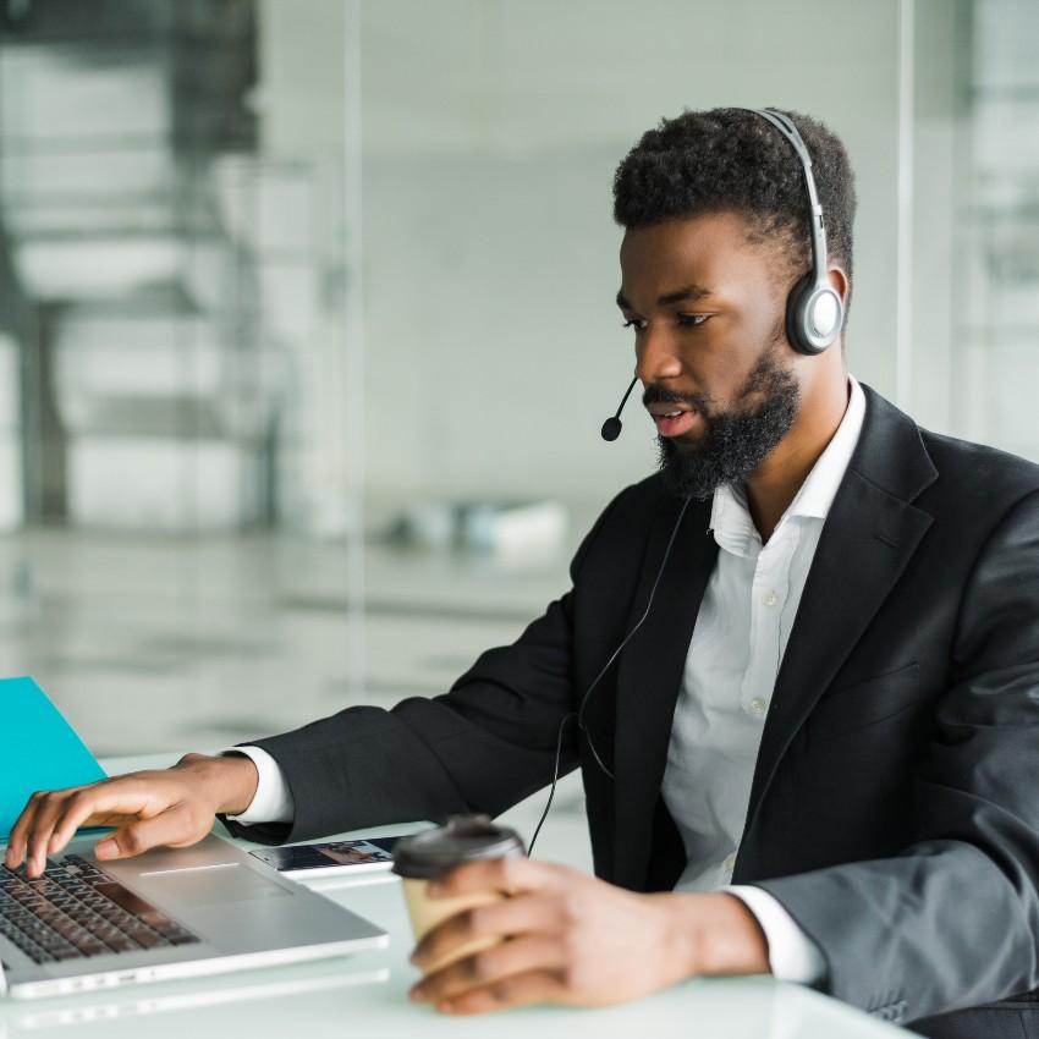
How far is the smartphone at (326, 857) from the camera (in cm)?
219.0
